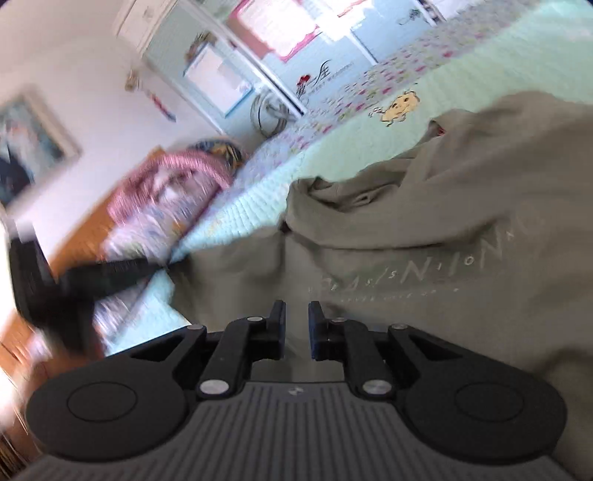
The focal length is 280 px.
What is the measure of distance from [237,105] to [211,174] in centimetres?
127.8

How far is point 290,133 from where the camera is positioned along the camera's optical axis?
3.420 ft

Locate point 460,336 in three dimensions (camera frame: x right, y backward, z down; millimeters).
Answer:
(61, -86, 35)

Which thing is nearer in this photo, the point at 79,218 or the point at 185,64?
the point at 79,218

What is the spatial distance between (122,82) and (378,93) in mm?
2297

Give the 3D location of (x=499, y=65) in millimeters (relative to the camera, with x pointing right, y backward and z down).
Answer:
(246, -215, -216)

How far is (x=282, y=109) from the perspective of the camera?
6.790 feet

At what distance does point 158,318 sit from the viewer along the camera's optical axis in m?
0.529

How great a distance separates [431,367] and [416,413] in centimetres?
1.8

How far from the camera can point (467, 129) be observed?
0.155 m

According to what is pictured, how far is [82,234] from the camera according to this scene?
3.881 feet

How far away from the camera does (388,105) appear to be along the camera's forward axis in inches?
15.71

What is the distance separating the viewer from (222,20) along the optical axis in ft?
5.181

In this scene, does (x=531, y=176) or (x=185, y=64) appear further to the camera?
(x=185, y=64)

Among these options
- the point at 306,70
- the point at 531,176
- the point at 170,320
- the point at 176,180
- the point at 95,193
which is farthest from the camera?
the point at 306,70

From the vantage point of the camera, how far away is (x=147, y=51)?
1864 millimetres

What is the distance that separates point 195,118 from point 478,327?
8.485 feet

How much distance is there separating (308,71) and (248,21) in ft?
2.097

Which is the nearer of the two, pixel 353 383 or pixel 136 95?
pixel 353 383

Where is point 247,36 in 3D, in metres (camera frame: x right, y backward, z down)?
(-0.387, -1.656, -1.580)

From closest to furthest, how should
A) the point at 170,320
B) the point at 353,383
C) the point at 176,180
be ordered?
the point at 353,383 → the point at 170,320 → the point at 176,180

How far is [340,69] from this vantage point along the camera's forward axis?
1706 millimetres

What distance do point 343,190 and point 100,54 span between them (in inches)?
110.26
